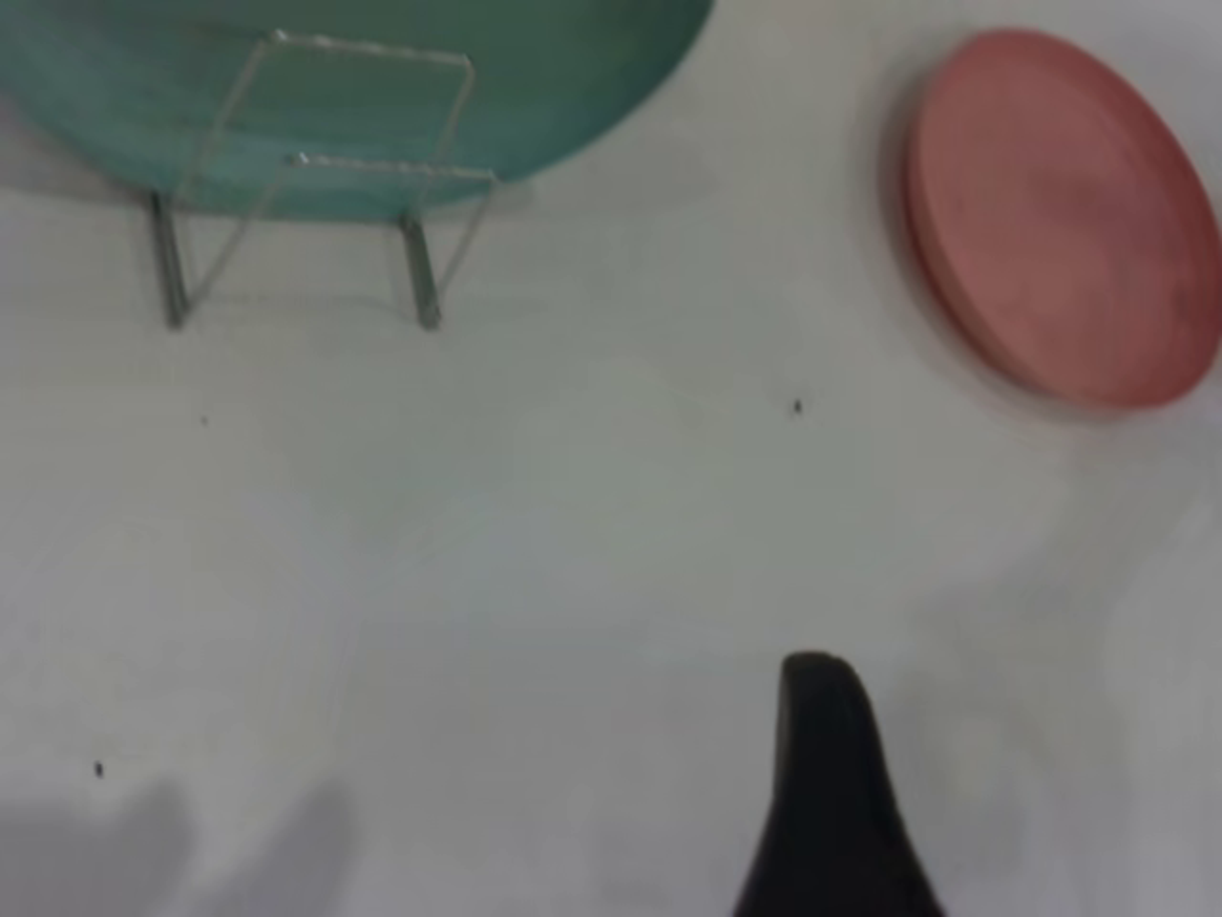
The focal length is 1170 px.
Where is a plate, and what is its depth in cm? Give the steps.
Location: (1064, 211)
Edge pixels: (953, 53), (1171, 402)
Apparent span = sqrt((1171 - 953)**2 + (402 - 53)**2) = 411 px
Physical span ~ 14.3 cm
Distance from the camera = focal length * physical span / apparent span = 1170 * 14.3 / 411 = 40.7 cm
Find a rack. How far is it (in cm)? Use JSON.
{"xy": [422, 277], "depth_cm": 30.6}
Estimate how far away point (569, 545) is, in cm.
30.3
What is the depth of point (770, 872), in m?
0.087
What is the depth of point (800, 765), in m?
0.102
